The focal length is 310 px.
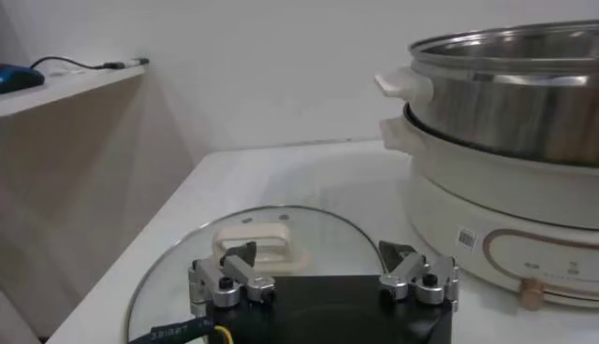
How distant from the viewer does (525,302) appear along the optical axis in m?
0.274

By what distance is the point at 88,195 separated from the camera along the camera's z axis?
2.638 ft

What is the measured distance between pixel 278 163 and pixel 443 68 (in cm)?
40.8

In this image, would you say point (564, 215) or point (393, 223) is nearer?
point (564, 215)

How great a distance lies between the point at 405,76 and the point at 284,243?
214mm

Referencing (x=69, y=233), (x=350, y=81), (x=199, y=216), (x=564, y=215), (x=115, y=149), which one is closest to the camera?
(x=564, y=215)

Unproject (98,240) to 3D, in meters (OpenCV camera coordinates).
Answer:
(-0.585, 0.189, 0.875)

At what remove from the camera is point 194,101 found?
2.213 ft

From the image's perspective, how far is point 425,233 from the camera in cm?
35.9

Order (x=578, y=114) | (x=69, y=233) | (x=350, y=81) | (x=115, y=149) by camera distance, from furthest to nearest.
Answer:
(x=69, y=233), (x=115, y=149), (x=350, y=81), (x=578, y=114)

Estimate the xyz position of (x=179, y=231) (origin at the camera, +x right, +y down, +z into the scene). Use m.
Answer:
(-0.183, 0.084, 0.456)

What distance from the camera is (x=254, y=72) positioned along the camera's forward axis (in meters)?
0.638

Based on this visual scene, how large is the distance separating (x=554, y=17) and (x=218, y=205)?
687mm

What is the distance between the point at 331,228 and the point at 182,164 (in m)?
0.477

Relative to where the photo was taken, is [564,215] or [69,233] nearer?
[564,215]

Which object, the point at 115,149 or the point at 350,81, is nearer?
the point at 350,81

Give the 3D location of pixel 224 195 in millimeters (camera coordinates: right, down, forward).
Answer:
(-136, 36, 535)

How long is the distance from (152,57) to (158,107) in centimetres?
10.5

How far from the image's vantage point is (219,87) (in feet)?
2.157

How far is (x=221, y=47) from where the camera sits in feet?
2.035

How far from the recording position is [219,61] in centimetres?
63.3

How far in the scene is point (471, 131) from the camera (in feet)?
0.847

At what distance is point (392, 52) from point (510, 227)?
44.1 centimetres
